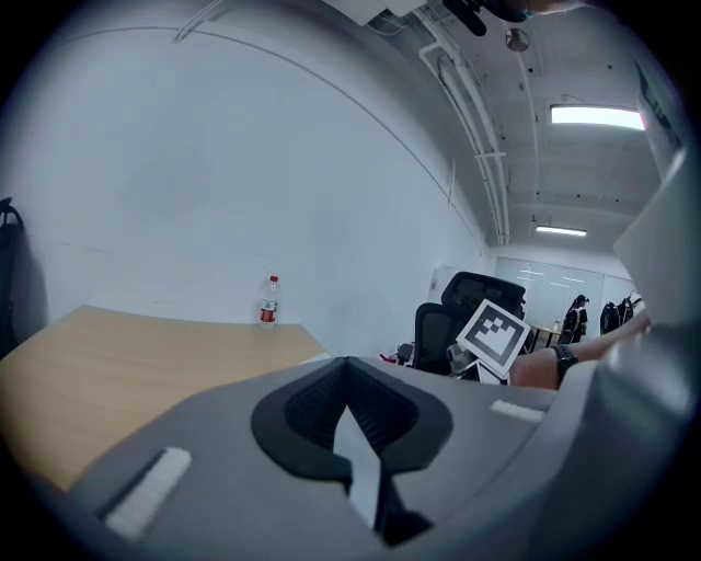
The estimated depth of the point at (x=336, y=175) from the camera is 31 inches.
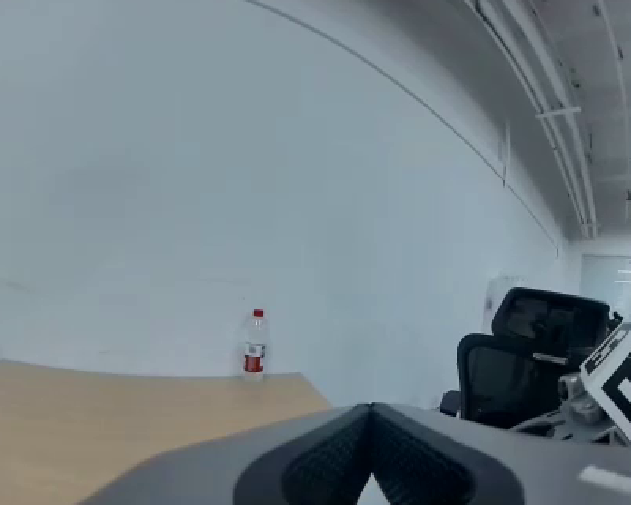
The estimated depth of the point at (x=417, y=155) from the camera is 44 inches.
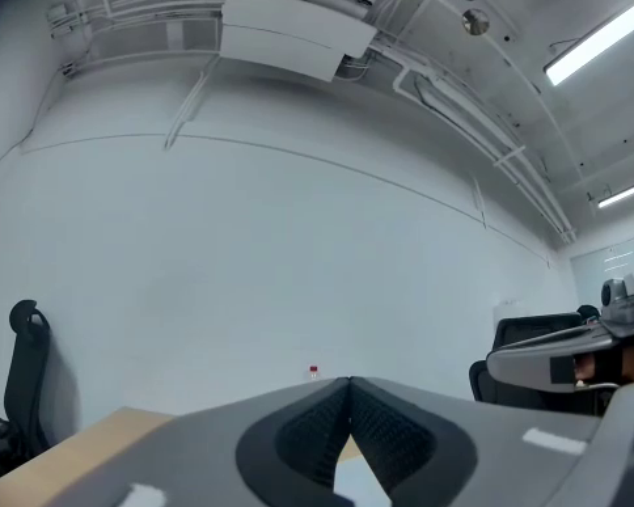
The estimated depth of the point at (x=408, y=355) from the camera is 36 inches.
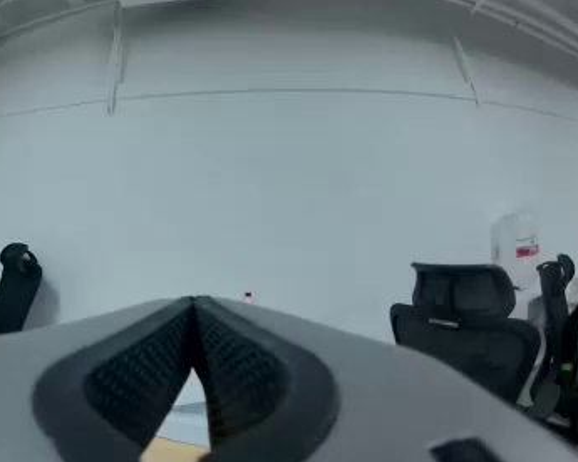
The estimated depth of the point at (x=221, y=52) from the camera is 55 inches.
